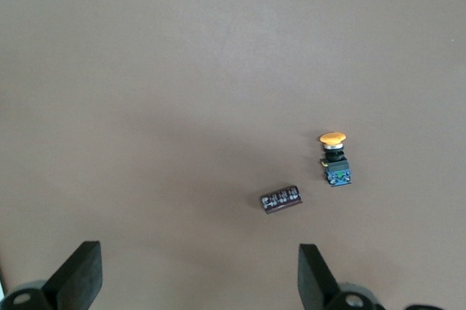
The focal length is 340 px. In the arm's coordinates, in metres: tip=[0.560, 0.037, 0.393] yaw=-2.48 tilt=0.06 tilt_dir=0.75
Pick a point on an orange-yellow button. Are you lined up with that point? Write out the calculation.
Orange-yellow button: at (333, 138)
Going straight down, the gripper lands at: (230, 136)
Offset right in the image ≈ 0.158 m
Offset up in the image ≈ 0.000 m
Image right, in the arm's axes = (cos(yaw), sin(yaw)) = (cos(-2.48), sin(-2.48)) = (-0.789, -0.614)
Image up, in the arm's axes = (-sin(yaw), cos(yaw)) = (0.614, -0.789)
Move = offset right × image right + offset up × image up = 0.158 × (-0.789, -0.614) + 0.000 × (0.614, -0.789) = (-0.125, -0.097) m
New position = tip + move = (0.560, 0.037) + (-0.125, -0.097) = (0.435, -0.060) m
Distance to move = √((-0.125)² + (-0.097)²) = 0.158 m
Lined up (within 0.02 m)? 0.158 ≥ 0.02, so no
